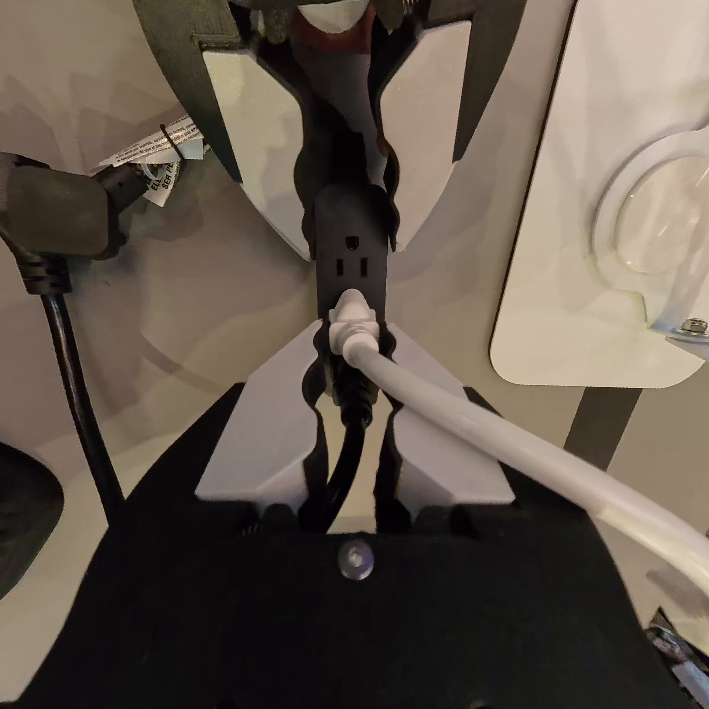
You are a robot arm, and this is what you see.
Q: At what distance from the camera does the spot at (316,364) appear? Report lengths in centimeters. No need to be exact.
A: 10
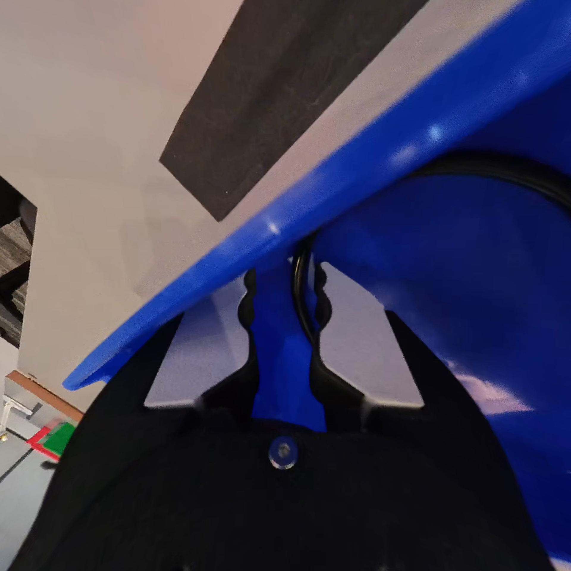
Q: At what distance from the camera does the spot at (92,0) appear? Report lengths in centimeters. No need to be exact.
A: 11
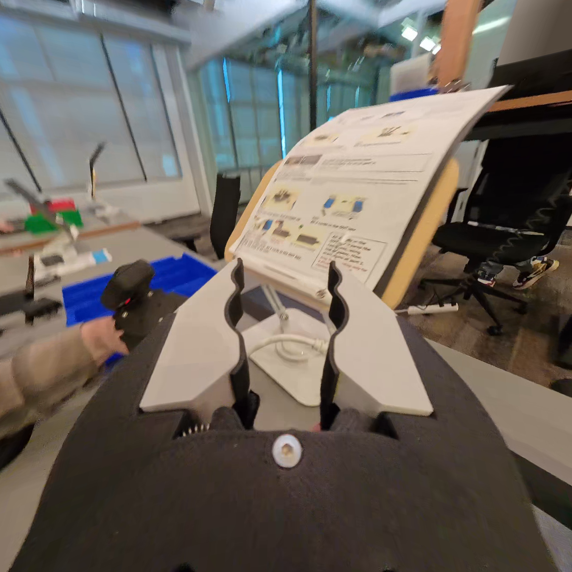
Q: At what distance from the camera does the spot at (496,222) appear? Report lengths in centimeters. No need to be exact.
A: 160
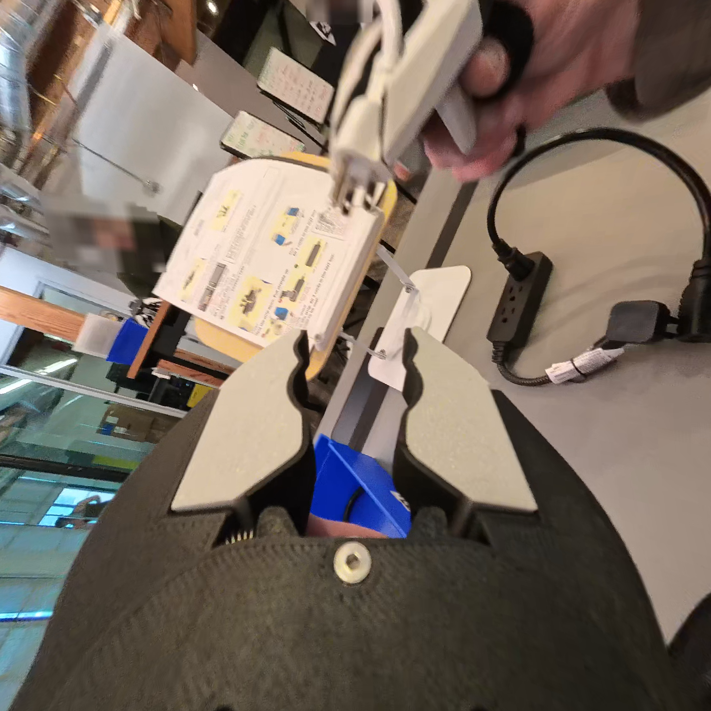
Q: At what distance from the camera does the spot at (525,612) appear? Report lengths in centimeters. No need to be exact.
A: 4
